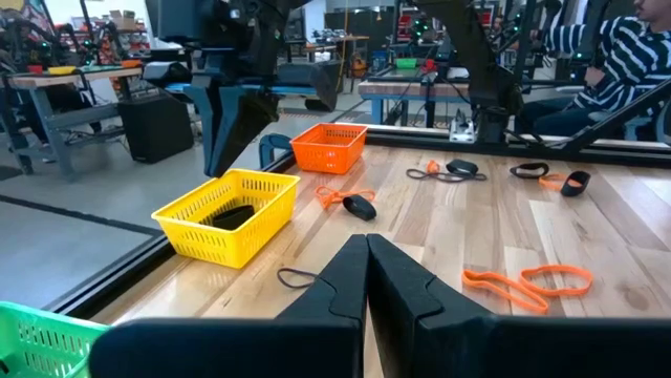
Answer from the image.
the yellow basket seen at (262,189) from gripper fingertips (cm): 38.6
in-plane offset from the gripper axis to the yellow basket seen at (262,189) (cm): left by 11.7 and down by 10.4
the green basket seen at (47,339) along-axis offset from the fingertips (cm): 9.1
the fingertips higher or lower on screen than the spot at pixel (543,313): higher
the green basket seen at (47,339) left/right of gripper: left
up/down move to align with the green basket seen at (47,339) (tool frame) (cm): down by 12.4
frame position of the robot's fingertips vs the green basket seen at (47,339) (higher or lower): higher
